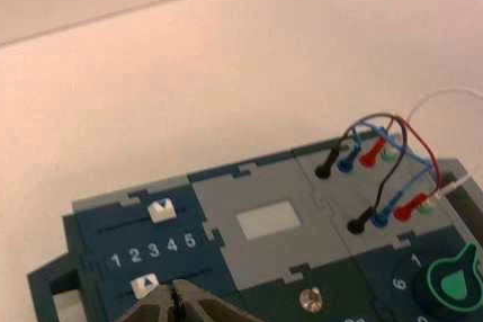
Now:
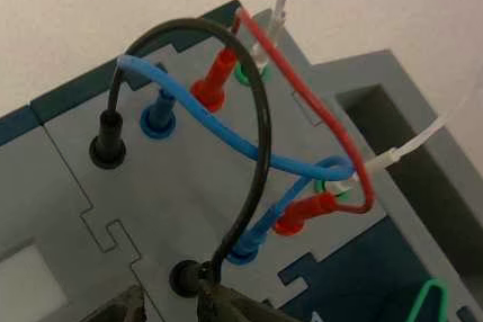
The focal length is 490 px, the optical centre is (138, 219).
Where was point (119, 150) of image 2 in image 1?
[329, 172]
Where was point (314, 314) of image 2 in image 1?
[413, 255]
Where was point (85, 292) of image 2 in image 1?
[309, 222]
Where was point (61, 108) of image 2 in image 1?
[303, 153]
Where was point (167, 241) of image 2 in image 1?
[346, 211]
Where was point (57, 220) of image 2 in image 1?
[299, 193]
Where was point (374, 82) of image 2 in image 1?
[448, 170]
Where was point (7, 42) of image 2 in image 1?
[250, 137]
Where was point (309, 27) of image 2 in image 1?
hidden
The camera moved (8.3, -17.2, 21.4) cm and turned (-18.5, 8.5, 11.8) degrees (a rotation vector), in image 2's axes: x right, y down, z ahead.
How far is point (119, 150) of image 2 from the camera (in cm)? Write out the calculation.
Same point in image 1: (329, 172)
Lens distortion: small
Corrected for the turn = (329, 172) rotated by (18.5, -8.5, -11.8) degrees = (233, -26)
Disparity in y = -26 − 150 = -176 px
Pixels from centre = -26 − 219 = -245 px
Depth = (focal length × move down − pixels from centre × move ahead) ÷ disparity = (490 × (-17.2) − (-245) × 21.4) ÷ (-176) = (-8428 − (-5243)) ÷ (-176) = -3185 ÷ (-176) = 18.1 cm
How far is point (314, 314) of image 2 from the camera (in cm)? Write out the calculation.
Same point in image 1: (413, 255)
Lens distortion: small
Corrected for the turn = (413, 255) rotated by (18.5, -8.5, -11.8) degrees = (319, 49)
Disparity in y = 49 − 314 = -265 px
Pixels from centre = 49 − 219 = -170 px
Depth = (focal length × move down − pixels from centre × move ahead) ÷ disparity = (490 × (-17.2) − (-170) × 21.4) ÷ (-265) = (-8428 − (-3638)) ÷ (-265) = -4790 ÷ (-265) = 18.1 cm
